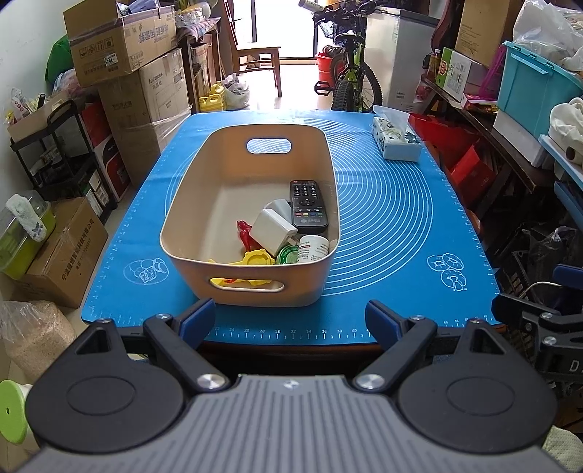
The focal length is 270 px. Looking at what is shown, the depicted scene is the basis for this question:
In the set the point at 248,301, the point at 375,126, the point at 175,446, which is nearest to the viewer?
the point at 175,446

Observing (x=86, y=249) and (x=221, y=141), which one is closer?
(x=221, y=141)

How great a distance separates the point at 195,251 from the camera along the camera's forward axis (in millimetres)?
394

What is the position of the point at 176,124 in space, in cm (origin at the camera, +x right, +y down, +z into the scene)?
(-57.8, -56.9, 119.2)

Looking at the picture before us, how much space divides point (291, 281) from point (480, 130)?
3.414ft

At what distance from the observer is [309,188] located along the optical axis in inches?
19.23

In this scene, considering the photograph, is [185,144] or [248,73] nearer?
[185,144]

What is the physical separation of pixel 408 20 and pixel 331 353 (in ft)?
5.649

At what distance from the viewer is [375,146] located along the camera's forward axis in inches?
25.51

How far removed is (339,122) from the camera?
29.01 inches

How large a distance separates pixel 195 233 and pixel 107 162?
3.539 ft

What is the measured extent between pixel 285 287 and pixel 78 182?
1155 millimetres

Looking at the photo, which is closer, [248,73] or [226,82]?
[226,82]

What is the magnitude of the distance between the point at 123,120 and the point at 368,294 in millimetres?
1213

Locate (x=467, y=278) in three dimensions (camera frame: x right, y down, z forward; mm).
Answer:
(298, 69, 389)

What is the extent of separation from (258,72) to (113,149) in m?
1.964

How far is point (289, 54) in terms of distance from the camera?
2864 millimetres

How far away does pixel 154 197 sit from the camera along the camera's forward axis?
1.721 feet

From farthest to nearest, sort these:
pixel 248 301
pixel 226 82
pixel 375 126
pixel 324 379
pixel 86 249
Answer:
pixel 226 82
pixel 86 249
pixel 375 126
pixel 248 301
pixel 324 379

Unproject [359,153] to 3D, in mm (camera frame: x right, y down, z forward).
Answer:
(166, -205, 626)

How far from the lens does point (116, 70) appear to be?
28.21 inches

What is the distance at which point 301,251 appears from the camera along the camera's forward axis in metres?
0.343

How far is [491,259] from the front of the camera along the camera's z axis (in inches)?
35.20
